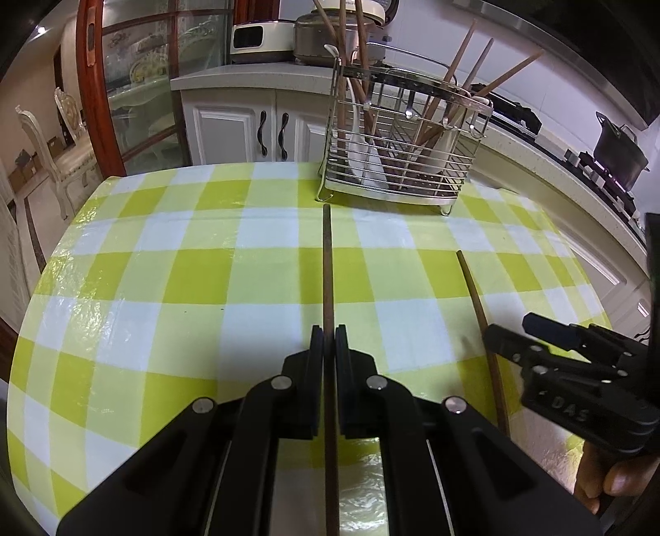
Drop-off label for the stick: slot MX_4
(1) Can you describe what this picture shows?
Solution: A black gripper is positioned at a thin dark stick over a table with a checkered cloth in a kitchen, with another gripper at the right near a second stick.
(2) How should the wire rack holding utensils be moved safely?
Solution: Lift it slowly and keep it level so the utensils don't tip out.
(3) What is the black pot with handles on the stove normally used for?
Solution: It is used for cooking food.
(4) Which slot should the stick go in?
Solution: Slot MX_4
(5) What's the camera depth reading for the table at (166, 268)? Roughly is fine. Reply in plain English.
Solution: The estimated depth of the table at (166, 268) from the camera is 7 inches.
